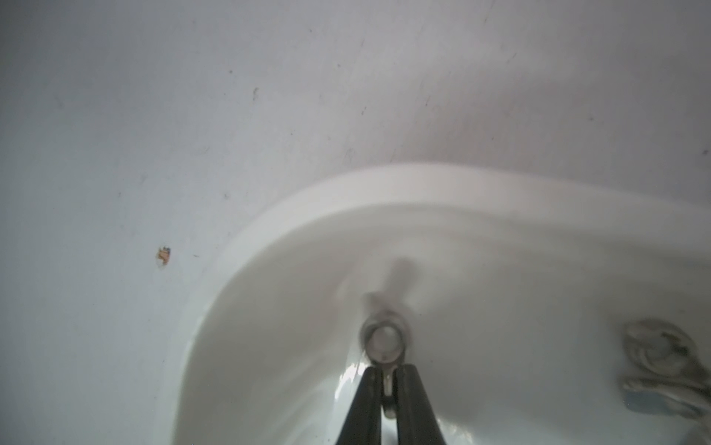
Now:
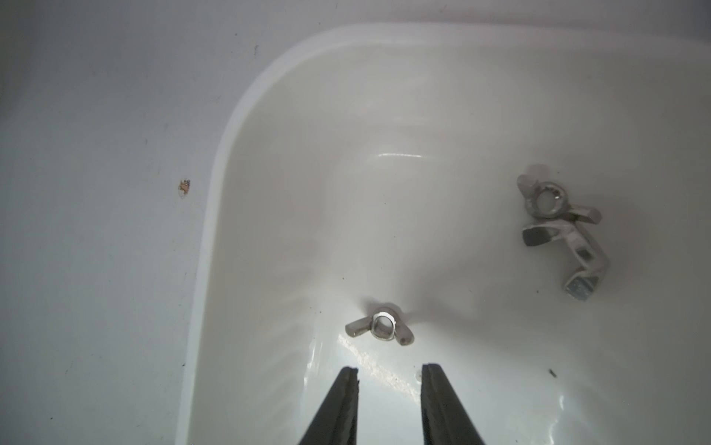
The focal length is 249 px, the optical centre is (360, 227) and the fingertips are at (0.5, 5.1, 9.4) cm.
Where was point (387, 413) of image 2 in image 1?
out of view
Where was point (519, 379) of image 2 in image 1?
out of view
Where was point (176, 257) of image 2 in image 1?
[152, 340]
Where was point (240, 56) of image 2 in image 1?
[236, 101]
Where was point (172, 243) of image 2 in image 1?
[148, 323]
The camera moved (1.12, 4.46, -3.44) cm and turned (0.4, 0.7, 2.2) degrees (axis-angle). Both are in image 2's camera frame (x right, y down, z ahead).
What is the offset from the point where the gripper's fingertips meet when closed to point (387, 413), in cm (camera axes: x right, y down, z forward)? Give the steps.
In image 1: out of view, so can't triangulate
Depth ≈ 13.6 cm
Right of the camera ≈ 1.4 cm
Down from the camera ≈ 9.4 cm
Offset = (right, down, depth) - fingertips = (1.4, 9.4, 13.6) - (0.5, 5.1, 9.4) = (0.9, 4.3, 4.2) cm
Between the fingers? no
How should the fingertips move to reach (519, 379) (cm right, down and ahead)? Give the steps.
In image 1: out of view, so can't triangulate
Depth ≈ 12.0 cm
Right of the camera ≈ 7.7 cm
Down from the camera ≈ 6.8 cm
Offset = (right, down, depth) - fingertips = (7.7, 6.8, 12.0) - (0.5, 5.1, 9.4) = (7.2, 1.7, 2.6) cm
Between the fingers? no
